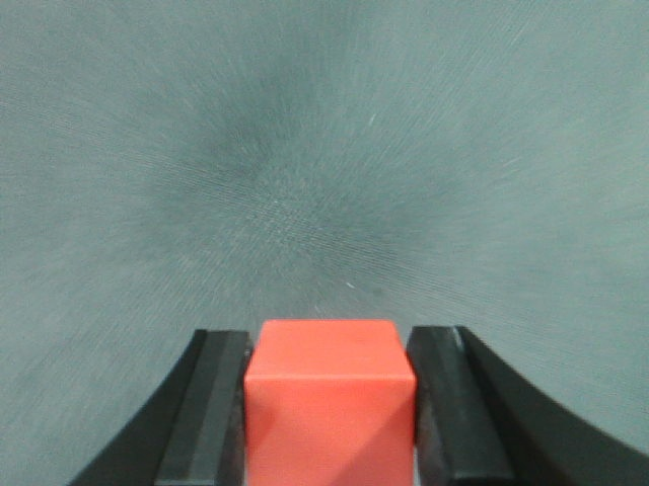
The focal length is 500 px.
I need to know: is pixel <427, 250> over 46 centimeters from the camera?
No.

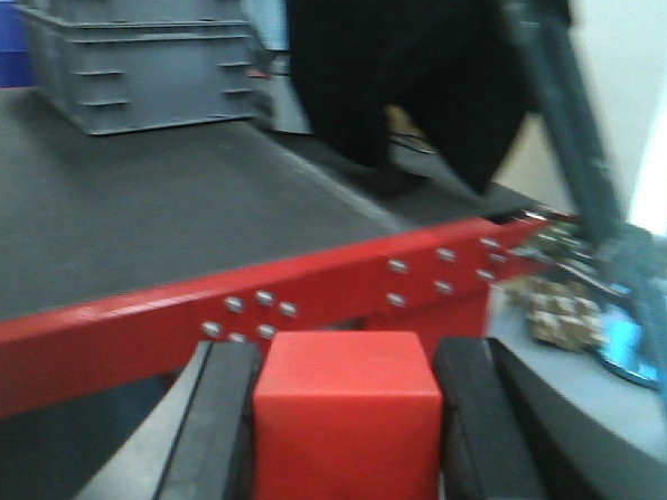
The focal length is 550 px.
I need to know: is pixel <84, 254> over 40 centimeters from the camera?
Yes.

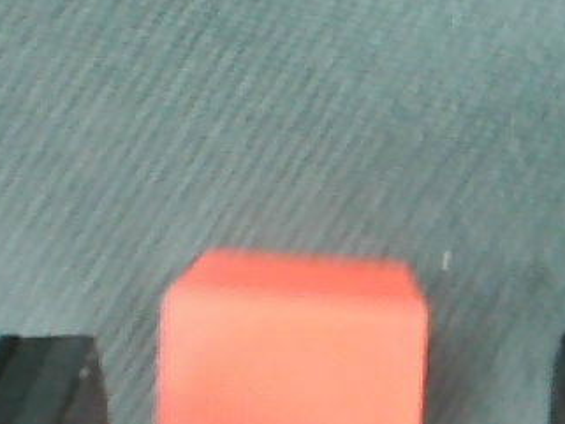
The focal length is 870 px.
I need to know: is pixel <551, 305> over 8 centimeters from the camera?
Yes.

